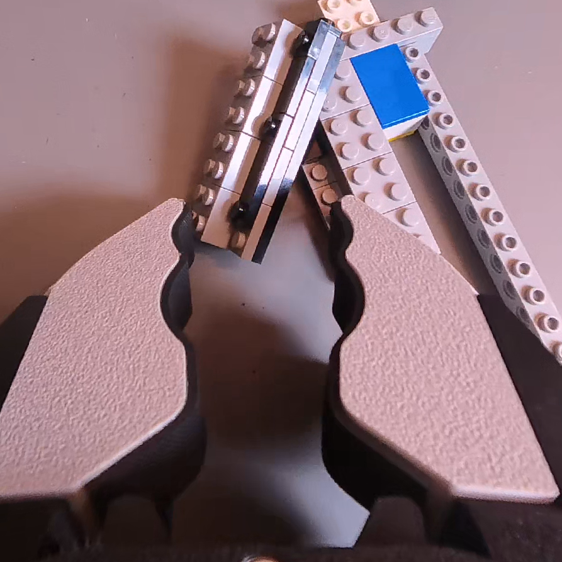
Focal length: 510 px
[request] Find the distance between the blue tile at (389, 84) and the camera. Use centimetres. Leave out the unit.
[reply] 14.8
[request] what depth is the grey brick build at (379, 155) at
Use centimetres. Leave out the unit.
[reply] 14.4
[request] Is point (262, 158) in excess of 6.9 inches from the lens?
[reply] no
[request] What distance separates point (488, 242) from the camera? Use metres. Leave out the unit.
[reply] 0.149
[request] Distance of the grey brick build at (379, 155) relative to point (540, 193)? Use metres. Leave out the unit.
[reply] 0.057
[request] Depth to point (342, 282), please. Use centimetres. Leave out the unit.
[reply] 10.2
